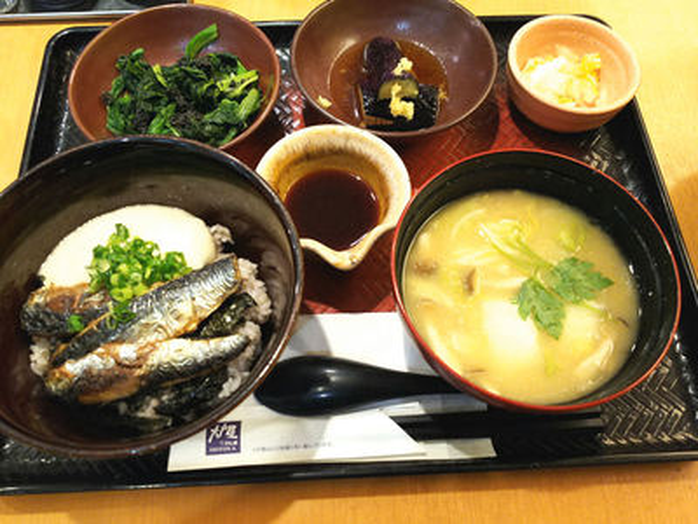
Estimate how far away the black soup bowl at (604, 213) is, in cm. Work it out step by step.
Endpoints: (391, 281), (679, 281)
Physical span: about 15.4 cm
Span in the image = 679 - 391 = 288 px
Focal length: about 540 px
Distance = focal length * physical span / span in the image = 540 * 15.4 / 288 = 28.9 cm
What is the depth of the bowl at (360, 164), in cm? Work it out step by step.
Endpoints: (284, 136), (383, 236)
Physical span: about 8.3 cm
Span in the image = sqrt((383 - 284)^2 + (236 - 136)^2) = 141 px
Distance = focal length * physical span / span in the image = 540 * 8.3 / 141 = 31.8 cm
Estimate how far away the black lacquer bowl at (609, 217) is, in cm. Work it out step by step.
Endpoints: (392, 280), (680, 280)
Physical span: about 15.4 cm
Span in the image = 680 - 392 = 288 px
Distance = focal length * physical span / span in the image = 540 * 15.4 / 288 = 28.9 cm
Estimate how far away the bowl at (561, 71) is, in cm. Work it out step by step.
Endpoints: (507, 73), (640, 73)
Physical span: about 8.9 cm
Span in the image = 640 - 507 = 133 px
Distance = focal length * physical span / span in the image = 540 * 8.9 / 133 = 36.1 cm
